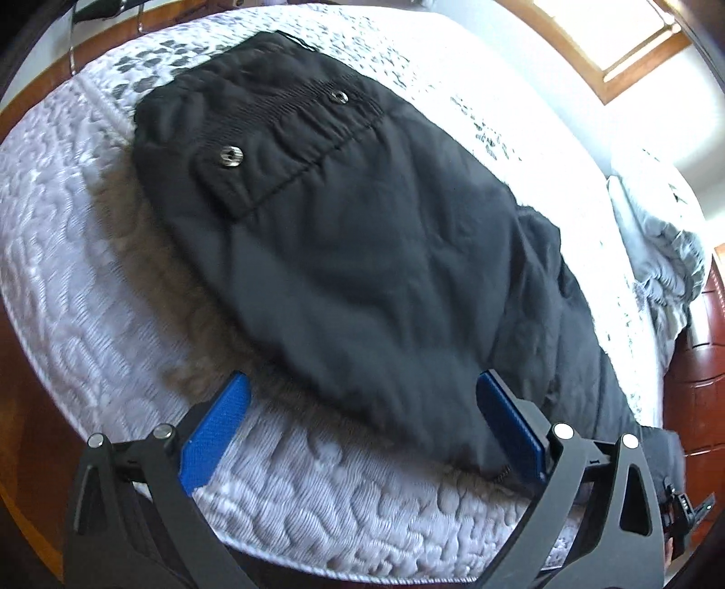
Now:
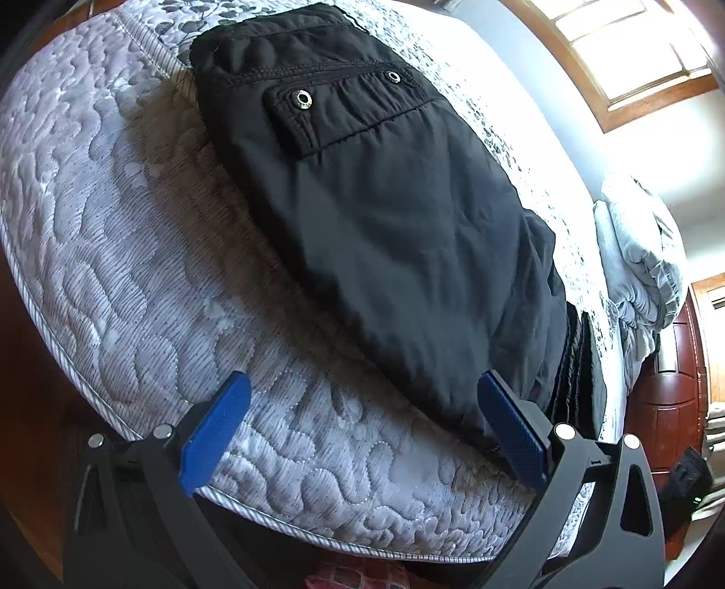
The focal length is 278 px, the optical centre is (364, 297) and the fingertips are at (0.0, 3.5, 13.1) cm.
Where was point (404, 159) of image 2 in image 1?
[356, 191]
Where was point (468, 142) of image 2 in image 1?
[439, 148]
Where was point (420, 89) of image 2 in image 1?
[372, 103]
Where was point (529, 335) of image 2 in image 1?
[528, 356]
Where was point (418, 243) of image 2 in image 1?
[380, 284]
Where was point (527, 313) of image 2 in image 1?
[525, 331]
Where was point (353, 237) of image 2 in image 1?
[301, 294]
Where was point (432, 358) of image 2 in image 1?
[405, 406]
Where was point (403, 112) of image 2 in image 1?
[352, 135]
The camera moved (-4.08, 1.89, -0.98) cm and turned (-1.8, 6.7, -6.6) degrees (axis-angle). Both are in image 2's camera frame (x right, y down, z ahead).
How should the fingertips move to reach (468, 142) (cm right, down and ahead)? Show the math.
Match in image 1: (439, 148)
Lens distortion: too large to triangulate
Estimated depth ≈ 19.9 cm
Right of the camera ≈ 8.9 cm
Down from the camera ≈ -13.4 cm
Offset = (right, down, depth) − fingertips = (8.9, -13.4, 19.9) − (0.0, 3.5, 13.1) = (8.9, -16.9, 6.8) cm
If I closed now, would that point be between the fingertips? no
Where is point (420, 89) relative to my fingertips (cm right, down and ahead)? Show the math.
Match in image 1: (372, 103)
Lens distortion: too large to triangulate
Estimated depth ≈ 17.4 cm
Right of the camera ≈ 4.5 cm
Down from the camera ≈ -16.7 cm
Offset = (right, down, depth) − fingertips = (4.5, -16.7, 17.4) − (0.0, 3.5, 13.1) = (4.5, -20.2, 4.3) cm
If I closed now, would that point be between the fingertips? no
